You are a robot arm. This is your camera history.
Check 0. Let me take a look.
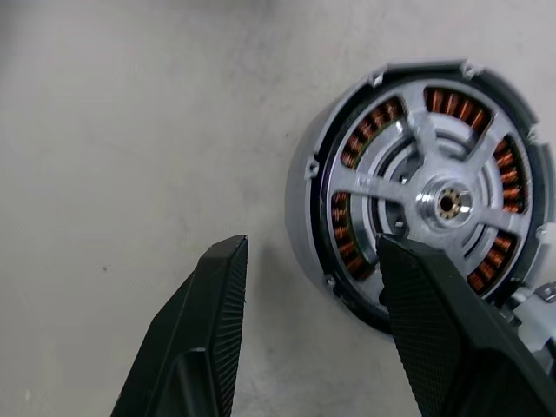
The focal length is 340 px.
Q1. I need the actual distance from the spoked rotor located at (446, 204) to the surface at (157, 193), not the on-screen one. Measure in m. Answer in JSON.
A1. {"estimate_m": 0.097}

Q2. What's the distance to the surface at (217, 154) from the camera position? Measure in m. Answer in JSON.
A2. {"estimate_m": 0.123}

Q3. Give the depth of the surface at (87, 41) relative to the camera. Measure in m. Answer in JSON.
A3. {"estimate_m": 0.111}

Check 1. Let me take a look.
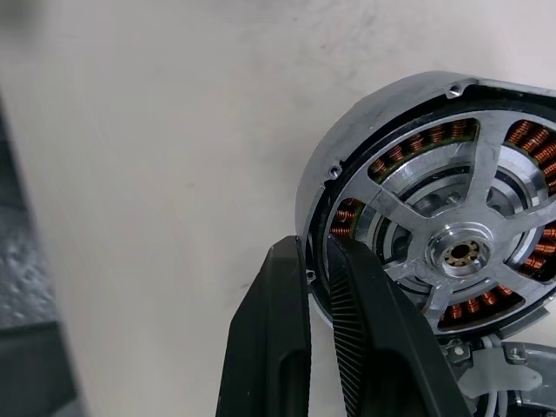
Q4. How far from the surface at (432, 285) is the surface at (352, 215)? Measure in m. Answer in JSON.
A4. {"estimate_m": 0.033}

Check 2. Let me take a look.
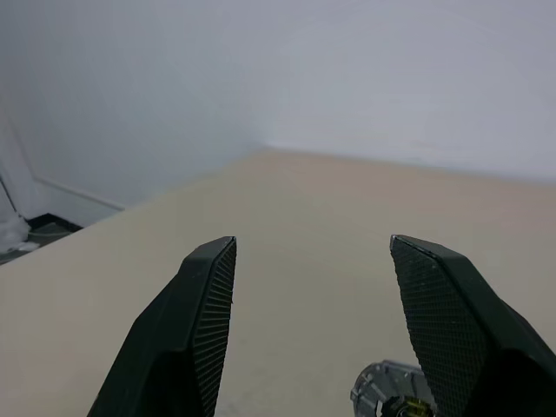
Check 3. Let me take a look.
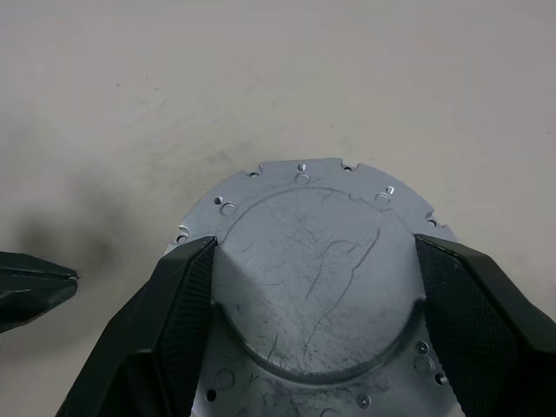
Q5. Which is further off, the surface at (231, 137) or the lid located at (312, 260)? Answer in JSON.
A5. {"estimate": "surface at (231, 137)"}

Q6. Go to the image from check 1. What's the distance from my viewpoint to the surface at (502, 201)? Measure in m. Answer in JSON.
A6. {"estimate_m": 0.093}

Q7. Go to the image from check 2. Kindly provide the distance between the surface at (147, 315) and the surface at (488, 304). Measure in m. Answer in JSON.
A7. {"estimate_m": 0.065}

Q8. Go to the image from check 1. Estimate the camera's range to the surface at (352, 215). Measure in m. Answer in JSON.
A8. {"estimate_m": 0.095}

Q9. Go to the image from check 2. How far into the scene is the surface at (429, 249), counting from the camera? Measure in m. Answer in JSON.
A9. {"estimate_m": 0.082}

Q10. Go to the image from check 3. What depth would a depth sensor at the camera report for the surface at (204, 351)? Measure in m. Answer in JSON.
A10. {"estimate_m": 0.082}

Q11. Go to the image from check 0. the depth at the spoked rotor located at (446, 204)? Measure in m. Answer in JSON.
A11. {"estimate_m": 0.113}

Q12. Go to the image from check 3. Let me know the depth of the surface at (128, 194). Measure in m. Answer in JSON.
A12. {"estimate_m": 0.181}

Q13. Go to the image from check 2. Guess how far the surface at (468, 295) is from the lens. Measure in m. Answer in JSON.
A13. {"estimate_m": 0.066}

